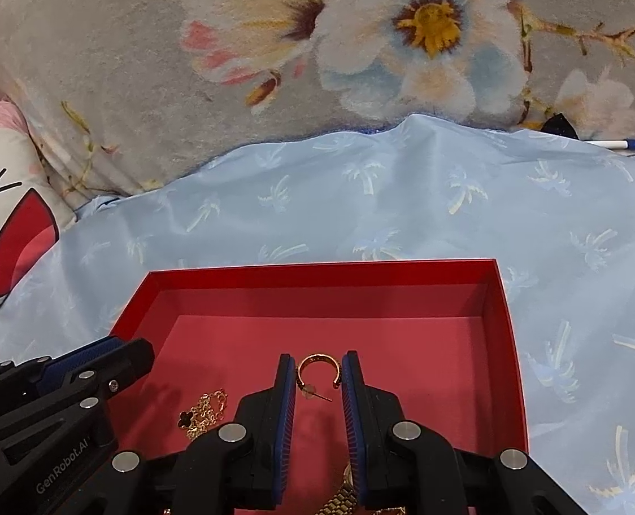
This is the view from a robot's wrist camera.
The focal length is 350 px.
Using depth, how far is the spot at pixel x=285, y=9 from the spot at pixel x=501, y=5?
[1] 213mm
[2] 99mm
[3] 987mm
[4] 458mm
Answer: 1
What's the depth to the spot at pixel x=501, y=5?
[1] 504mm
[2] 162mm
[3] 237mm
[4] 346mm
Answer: 3
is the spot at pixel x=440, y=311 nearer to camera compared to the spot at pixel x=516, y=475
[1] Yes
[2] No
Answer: 2
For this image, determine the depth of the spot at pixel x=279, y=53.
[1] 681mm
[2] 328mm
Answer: 2
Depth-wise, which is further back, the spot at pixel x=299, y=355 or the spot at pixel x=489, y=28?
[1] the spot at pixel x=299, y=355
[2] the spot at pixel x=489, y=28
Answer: 2
